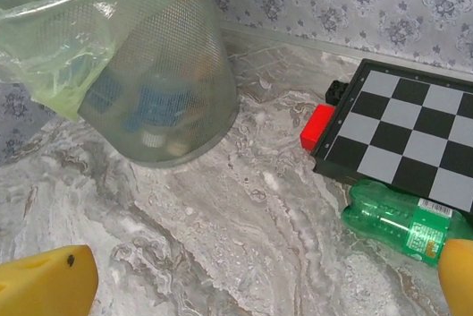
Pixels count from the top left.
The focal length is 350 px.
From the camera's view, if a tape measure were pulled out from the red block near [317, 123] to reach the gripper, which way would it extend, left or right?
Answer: left
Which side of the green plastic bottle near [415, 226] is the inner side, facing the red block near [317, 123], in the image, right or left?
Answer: left
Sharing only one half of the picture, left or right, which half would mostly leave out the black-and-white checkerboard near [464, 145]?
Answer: left
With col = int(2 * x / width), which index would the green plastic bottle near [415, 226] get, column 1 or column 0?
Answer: column 1
